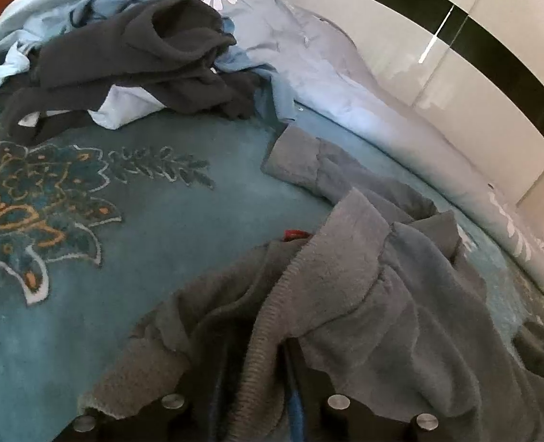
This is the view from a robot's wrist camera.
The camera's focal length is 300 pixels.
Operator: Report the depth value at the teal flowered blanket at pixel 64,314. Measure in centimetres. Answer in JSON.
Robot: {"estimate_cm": 11.6}
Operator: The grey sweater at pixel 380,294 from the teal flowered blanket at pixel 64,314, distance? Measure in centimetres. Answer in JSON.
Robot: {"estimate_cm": 17.7}
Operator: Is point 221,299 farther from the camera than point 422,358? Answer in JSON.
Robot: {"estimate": false}
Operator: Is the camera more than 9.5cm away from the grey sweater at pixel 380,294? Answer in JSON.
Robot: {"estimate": true}
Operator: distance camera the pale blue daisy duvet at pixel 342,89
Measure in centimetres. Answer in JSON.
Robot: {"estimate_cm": 61.6}
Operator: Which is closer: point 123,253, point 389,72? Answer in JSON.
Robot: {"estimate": "point 123,253"}
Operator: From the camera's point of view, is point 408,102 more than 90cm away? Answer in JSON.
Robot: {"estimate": true}
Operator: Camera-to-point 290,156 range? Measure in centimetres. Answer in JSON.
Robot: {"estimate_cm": 32.2}
